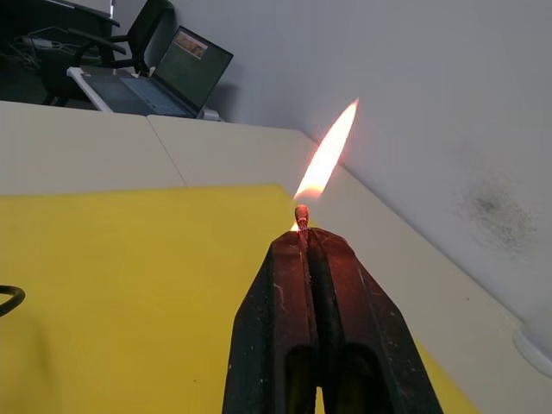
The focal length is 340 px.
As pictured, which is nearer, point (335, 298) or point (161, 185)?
point (335, 298)

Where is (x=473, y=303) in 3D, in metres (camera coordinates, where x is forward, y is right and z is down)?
(0.504, 0.302, 0.150)

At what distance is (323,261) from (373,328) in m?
0.02

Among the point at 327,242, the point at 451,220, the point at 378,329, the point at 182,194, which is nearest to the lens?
the point at 378,329

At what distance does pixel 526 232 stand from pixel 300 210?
56.1 cm

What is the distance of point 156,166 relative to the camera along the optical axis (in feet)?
1.55

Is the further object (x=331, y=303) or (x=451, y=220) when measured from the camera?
(x=451, y=220)

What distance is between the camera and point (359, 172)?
735mm

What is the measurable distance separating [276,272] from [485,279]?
0.62 meters

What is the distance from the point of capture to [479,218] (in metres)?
0.57

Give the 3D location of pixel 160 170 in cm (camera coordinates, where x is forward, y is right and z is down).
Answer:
(46.8, -16.1, -4.8)

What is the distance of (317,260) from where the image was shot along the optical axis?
0.260ft

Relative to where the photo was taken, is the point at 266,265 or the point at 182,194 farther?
the point at 182,194

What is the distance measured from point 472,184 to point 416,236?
13.1 cm

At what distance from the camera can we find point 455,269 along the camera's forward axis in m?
0.56

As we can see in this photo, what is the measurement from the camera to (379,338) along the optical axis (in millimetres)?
61

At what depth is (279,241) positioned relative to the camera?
8.1cm

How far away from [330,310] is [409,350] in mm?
16

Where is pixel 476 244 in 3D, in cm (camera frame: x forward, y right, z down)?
(57.2, 34.6, 6.9)

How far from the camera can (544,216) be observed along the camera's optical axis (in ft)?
1.63

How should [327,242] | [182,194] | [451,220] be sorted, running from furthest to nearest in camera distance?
[451,220], [182,194], [327,242]

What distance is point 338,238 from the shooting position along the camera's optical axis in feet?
0.28

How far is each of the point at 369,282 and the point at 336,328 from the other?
1.4cm
